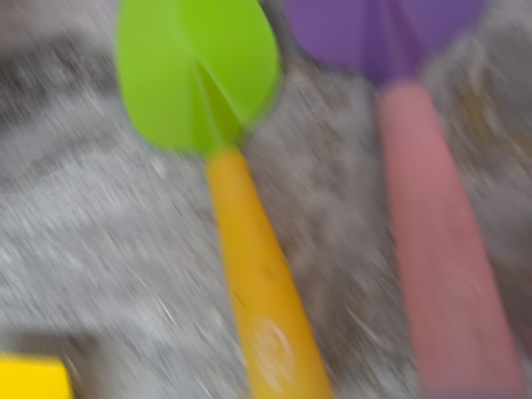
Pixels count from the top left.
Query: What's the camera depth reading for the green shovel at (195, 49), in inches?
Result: 9.3 inches
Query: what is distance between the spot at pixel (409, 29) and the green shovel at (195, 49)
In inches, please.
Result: 3.4 inches
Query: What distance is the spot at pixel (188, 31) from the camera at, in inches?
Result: 9.3 inches
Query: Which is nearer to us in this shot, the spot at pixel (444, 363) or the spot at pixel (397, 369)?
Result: the spot at pixel (444, 363)
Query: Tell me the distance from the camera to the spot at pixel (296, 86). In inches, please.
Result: 9.2 inches
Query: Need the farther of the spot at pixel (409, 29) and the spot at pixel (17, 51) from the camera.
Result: the spot at pixel (17, 51)
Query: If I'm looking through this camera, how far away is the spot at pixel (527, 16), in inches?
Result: 8.9 inches
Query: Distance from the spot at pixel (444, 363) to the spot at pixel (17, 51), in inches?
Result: 9.6 inches
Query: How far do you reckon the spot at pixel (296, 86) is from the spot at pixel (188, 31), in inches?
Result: 2.2 inches
